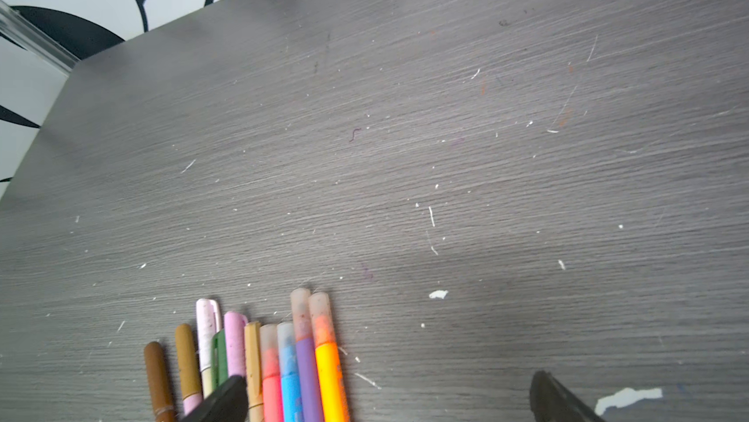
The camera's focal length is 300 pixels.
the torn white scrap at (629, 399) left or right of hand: right
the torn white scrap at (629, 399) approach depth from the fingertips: 3.7 cm
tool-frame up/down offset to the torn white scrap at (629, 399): down: 6.2 cm
